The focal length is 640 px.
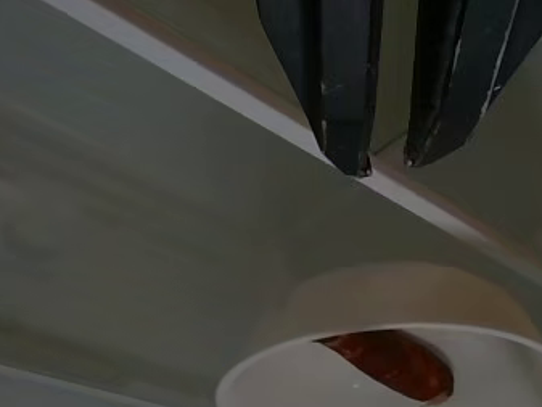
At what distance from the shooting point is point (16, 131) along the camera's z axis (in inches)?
17.62

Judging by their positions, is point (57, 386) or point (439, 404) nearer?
point (439, 404)

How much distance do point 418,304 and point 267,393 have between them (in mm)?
102

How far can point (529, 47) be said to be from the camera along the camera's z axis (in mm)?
76

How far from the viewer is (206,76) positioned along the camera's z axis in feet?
0.596

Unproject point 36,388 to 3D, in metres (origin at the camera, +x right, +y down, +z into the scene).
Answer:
(-0.134, 0.107, 0.371)

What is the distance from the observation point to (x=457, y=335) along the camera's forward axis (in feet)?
0.930

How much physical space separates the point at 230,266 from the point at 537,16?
44.2cm

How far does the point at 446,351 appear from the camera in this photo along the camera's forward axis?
0.291 metres

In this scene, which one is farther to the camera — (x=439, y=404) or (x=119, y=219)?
(x=119, y=219)

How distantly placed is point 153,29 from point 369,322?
108 mm

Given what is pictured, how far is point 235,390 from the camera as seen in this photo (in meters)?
0.253

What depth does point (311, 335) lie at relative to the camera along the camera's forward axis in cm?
20.8

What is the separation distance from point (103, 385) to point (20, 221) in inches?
4.67

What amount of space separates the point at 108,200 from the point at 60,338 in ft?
0.369

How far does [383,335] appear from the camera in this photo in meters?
0.270

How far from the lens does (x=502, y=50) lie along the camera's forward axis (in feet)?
0.251

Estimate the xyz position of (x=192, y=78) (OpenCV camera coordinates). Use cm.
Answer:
(-2.1, -3.4, 18.2)

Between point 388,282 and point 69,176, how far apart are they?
30.3 cm

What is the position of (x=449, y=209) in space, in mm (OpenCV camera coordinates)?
(65, 2, 229)
